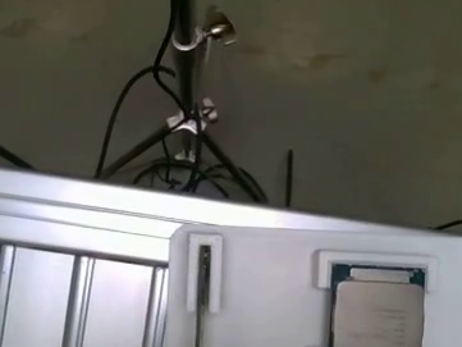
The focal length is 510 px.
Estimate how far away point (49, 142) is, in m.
1.097
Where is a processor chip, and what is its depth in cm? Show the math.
Position in the image: (376, 316)
Opposite edges: (331, 318), (423, 322)
Size in the image = √((423 − 331)² + (322 − 318)²) = 92 px
Real size ≈ 4.3 cm
Distance from the camera = focal length × real size / size in the image = 510 × 4.3 / 92 = 23.8 cm
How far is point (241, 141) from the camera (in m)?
1.118
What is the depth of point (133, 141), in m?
1.104
